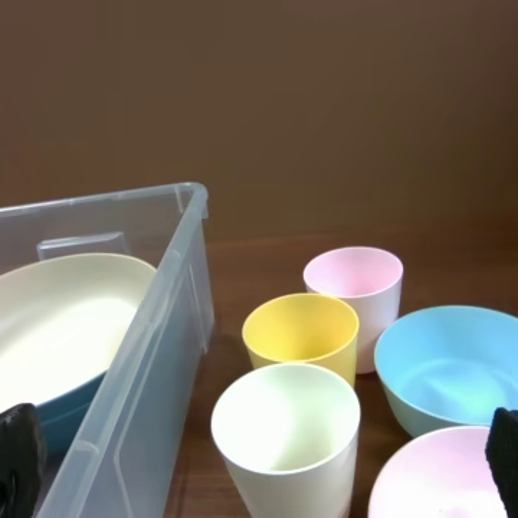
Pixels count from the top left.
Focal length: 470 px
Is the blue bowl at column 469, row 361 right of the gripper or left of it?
right
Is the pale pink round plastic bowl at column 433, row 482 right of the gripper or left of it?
right
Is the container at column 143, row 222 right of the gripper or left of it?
left
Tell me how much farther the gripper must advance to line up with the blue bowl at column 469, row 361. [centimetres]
22.5
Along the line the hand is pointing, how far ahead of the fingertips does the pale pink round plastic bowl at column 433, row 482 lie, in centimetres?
11.1
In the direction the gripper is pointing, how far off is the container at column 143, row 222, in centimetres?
35.6
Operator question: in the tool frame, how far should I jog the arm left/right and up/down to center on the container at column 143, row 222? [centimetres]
13.4 left, then 8.7 down
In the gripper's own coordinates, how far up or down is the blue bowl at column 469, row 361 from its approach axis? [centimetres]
15.3 down
